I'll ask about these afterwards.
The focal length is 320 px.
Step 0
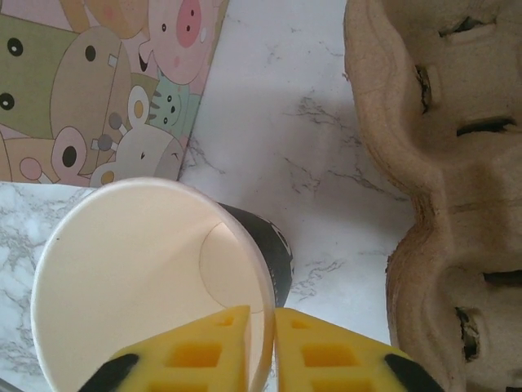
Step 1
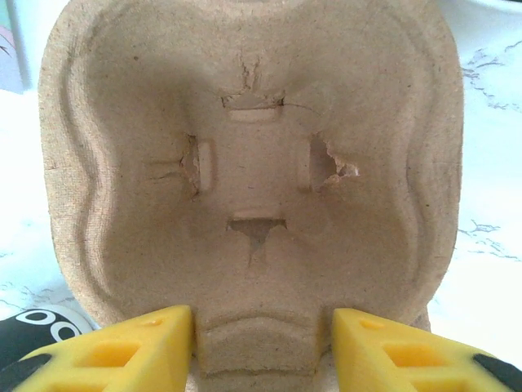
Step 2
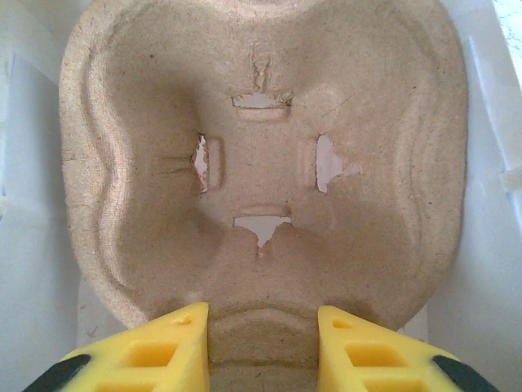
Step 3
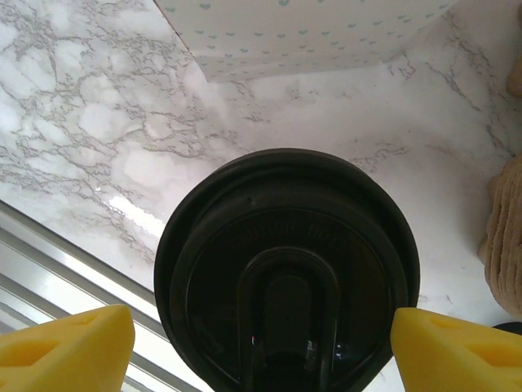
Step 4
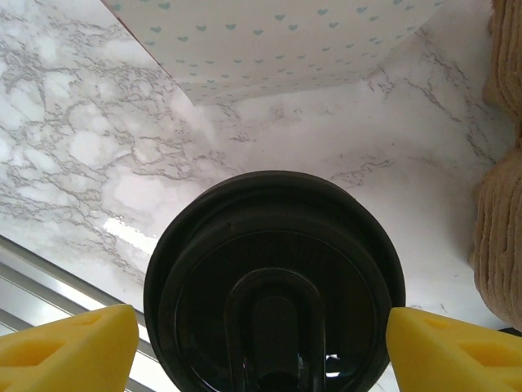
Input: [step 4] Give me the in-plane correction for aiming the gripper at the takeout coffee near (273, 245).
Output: 0.3cm to the right and 2.0cm up
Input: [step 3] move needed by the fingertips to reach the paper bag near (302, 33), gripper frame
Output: 1.6cm to the right, 7.6cm up and 7.9cm forward
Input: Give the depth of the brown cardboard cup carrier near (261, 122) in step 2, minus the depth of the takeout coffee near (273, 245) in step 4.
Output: 2.2cm
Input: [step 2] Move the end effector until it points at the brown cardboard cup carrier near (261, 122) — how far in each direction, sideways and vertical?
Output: 0.1cm to the left and 4.7cm up
